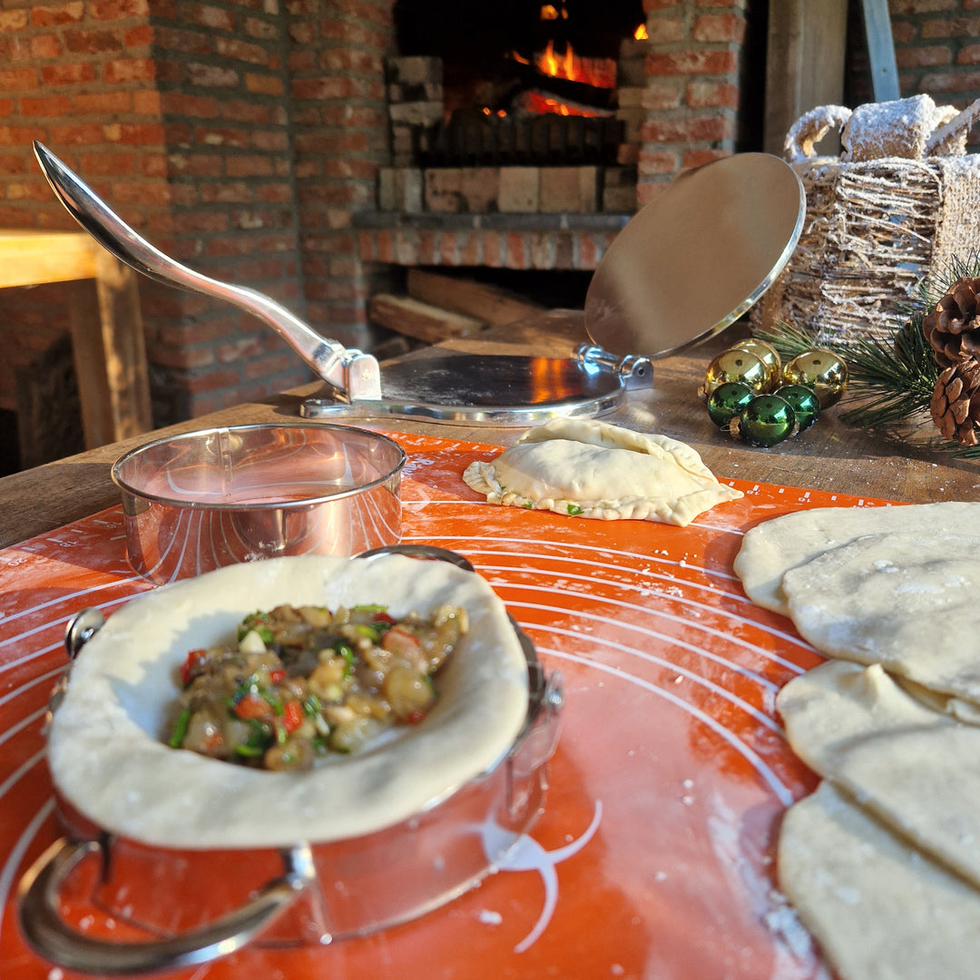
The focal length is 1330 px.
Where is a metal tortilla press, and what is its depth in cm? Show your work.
Location: (622, 300)
Opposite edges: (105, 247), (781, 270)
Span in the image = sqrt((781 - 105)^2 + (270 - 247)^2) = 676 px
Real span: about 37.6 cm
Depth = focal length * real span / span in the image = 1330 * 37.6 / 676 = 74.0 cm
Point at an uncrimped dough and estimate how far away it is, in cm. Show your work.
Location: (279, 801)
Opposite edges: (48, 747), (526, 672)
Span in the image = sqrt((526 - 48)^2 + (747 - 672)^2) = 484 px
Real span: about 15.1 cm
Depth = focal length * real span / span in the image = 1330 * 15.1 / 484 = 41.5 cm
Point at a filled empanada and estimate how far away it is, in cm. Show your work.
Location: (600, 475)
Opposite edges: (470, 465), (741, 492)
Span in the image = sqrt((741 - 470)^2 + (492 - 465)^2) = 272 px
Real span: about 12.3 cm
Depth = focal length * real span / span in the image = 1330 * 12.3 / 272 = 60.1 cm
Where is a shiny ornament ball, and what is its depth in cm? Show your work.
Location: (735, 370)
Opposite edges: (705, 375), (766, 368)
Span in the image = sqrt((766 - 705)^2 + (375 - 368)^2) = 61 px
Real span: about 3.2 cm
Depth = focal length * real span / span in the image = 1330 * 3.2 / 61 = 69.8 cm
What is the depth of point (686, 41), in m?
1.030
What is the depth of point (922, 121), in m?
0.741
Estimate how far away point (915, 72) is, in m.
1.091
